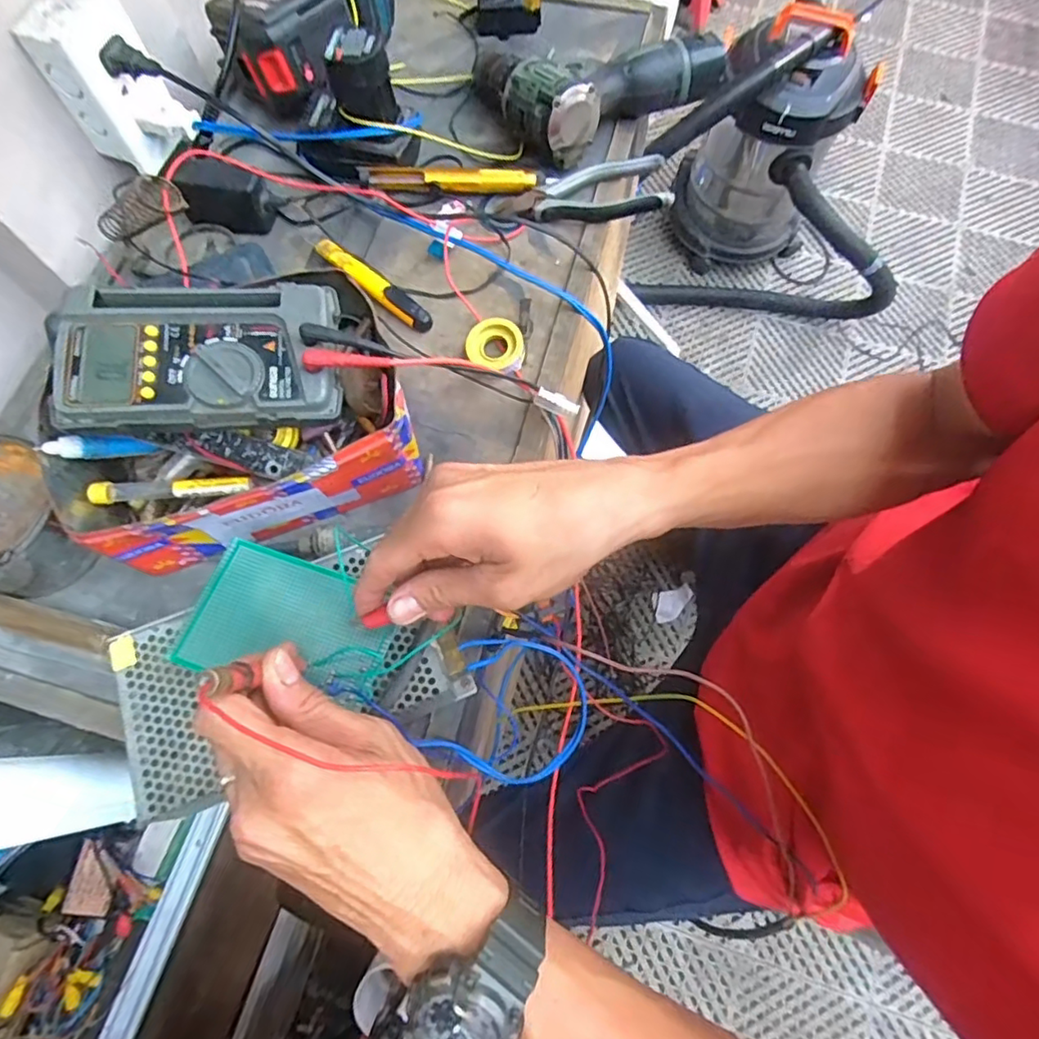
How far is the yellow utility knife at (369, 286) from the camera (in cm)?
51.8
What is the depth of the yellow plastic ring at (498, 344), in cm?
49.3
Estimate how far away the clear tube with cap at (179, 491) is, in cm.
41.9
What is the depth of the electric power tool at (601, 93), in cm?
56.7
